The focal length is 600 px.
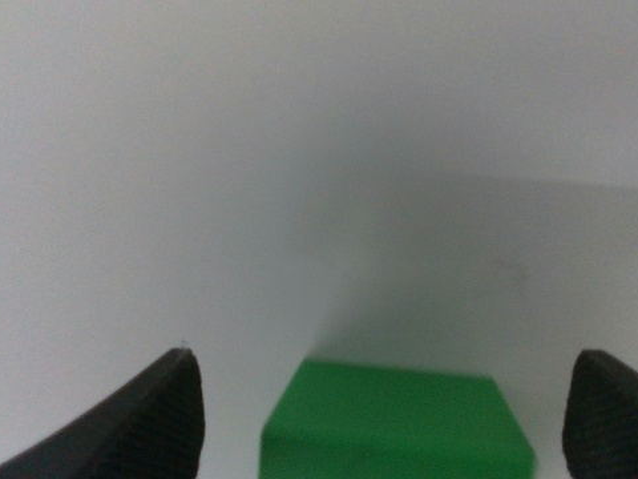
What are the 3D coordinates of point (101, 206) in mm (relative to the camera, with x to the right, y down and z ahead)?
(-54, -8, 154)

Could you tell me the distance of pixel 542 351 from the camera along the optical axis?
0.148m

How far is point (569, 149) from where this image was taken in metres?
0.141

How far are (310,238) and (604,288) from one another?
0.240ft

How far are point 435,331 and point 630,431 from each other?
0.062m

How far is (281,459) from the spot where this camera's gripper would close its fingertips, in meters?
0.025

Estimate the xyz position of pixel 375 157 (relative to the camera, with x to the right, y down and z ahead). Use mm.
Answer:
(14, -20, 146)

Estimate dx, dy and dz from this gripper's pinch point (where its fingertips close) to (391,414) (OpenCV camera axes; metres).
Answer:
(0.003, 0.007, 0.014)

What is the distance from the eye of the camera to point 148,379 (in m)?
0.102

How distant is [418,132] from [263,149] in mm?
38

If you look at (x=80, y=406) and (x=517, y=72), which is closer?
(x=517, y=72)

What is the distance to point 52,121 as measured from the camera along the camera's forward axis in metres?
0.153

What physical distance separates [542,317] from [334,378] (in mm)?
54

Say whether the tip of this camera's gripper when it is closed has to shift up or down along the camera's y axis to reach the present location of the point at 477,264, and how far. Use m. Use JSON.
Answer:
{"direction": "up", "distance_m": 0.025}

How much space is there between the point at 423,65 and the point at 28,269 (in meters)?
0.111

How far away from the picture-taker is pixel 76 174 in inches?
6.05

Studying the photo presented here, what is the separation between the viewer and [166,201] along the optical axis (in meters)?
0.152

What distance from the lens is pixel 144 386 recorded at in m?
0.100

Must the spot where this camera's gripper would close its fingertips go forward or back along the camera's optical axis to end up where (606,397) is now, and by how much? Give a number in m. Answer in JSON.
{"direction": "back", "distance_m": 0.019}

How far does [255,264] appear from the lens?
15.2 cm

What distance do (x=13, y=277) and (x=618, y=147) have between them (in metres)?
0.153

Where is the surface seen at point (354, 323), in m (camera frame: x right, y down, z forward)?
(0.009, 0.021, 0.152)

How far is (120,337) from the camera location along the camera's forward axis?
0.520ft
